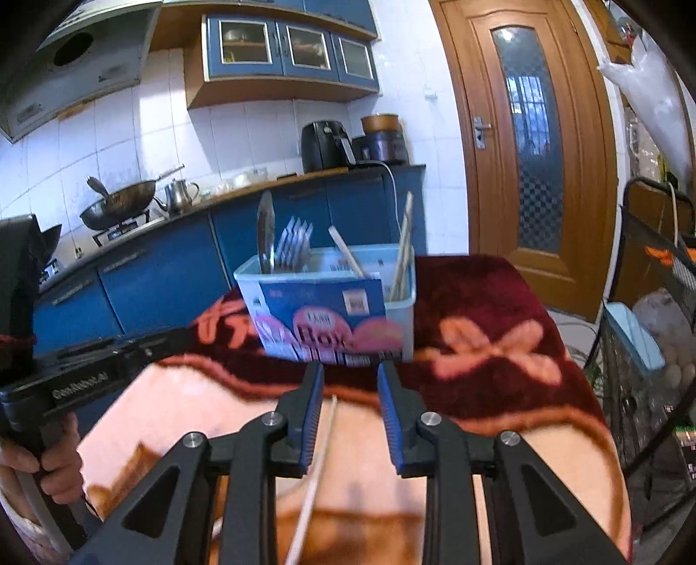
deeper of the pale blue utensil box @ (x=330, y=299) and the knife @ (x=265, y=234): The knife.
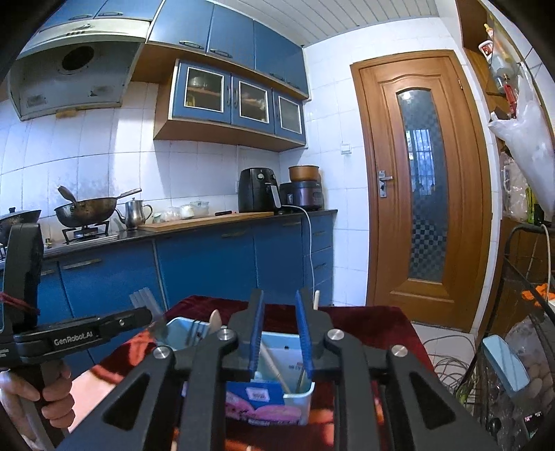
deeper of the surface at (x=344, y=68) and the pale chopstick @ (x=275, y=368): The surface at (x=344, y=68).
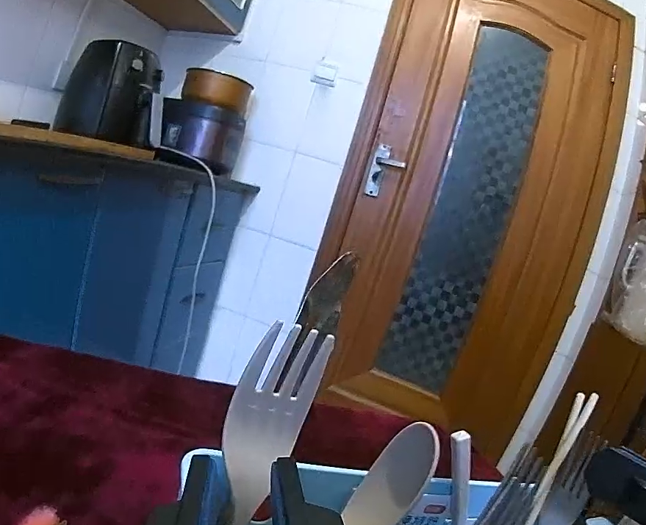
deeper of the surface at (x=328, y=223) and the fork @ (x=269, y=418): The surface at (x=328, y=223).
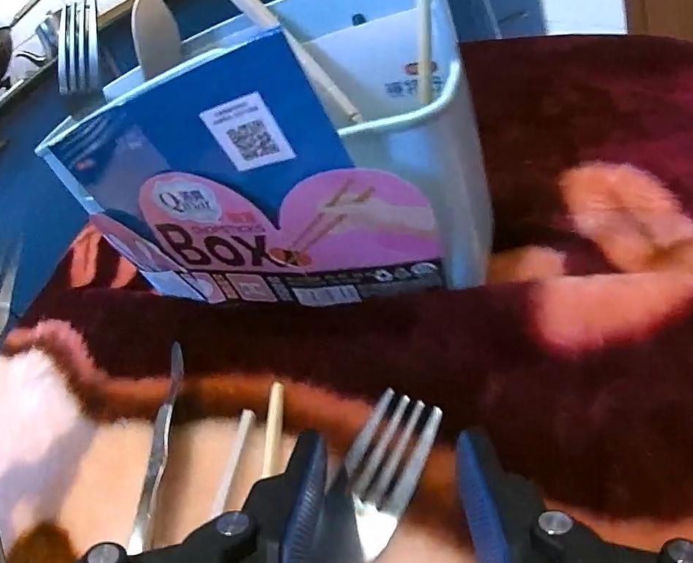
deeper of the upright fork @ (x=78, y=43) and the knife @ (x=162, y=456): The knife.
